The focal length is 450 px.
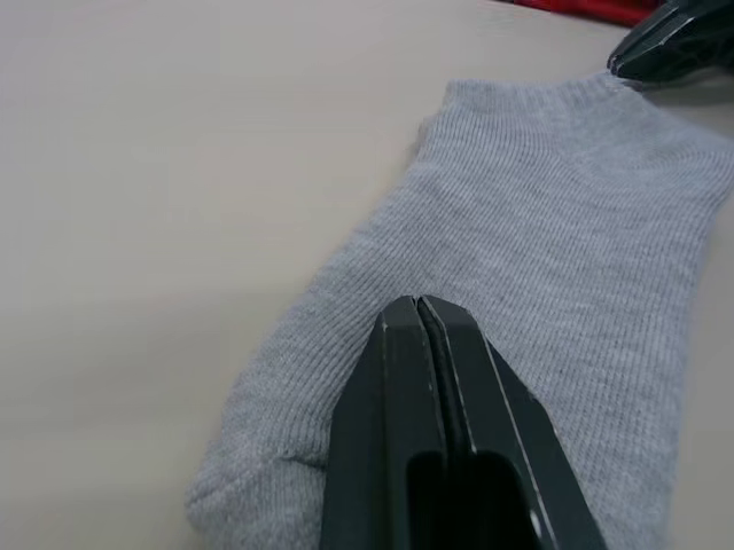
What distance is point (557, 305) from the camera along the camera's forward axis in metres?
0.101

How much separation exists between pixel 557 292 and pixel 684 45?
6.23 inches

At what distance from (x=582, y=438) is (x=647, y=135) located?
109mm

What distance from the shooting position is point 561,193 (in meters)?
0.123

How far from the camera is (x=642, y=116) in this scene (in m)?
0.146

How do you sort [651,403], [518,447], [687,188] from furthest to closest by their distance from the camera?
[687,188] → [651,403] → [518,447]

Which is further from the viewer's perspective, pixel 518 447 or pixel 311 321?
pixel 311 321

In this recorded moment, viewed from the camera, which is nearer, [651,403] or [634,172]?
[651,403]

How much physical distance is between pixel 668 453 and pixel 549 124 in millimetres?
101

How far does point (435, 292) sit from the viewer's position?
0.099 meters

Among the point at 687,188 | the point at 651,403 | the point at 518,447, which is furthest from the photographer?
the point at 687,188

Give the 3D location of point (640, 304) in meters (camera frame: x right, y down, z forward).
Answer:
(0.061, 0.007, 0.099)

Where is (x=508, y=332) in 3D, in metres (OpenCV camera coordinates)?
(0.030, 0.012, 0.095)

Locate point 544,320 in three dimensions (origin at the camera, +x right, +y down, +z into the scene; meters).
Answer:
(0.039, 0.010, 0.098)

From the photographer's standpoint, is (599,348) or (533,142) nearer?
(599,348)

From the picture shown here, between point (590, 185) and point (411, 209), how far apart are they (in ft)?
0.179

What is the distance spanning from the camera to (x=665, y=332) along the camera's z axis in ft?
0.309

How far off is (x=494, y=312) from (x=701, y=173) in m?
0.083

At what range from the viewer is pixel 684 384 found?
89 mm

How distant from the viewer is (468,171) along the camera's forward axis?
0.399 feet

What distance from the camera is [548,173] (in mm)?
127

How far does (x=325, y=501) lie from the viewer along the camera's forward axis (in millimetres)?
54

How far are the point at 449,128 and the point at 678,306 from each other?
7.6 cm
